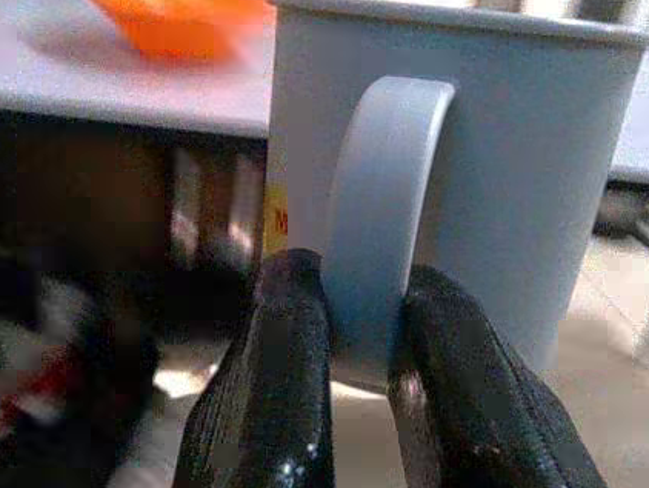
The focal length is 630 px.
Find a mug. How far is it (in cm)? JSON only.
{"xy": [485, 100], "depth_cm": 10.3}
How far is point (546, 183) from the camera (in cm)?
11.1
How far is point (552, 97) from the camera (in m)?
0.104
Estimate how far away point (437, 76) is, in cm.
10.3
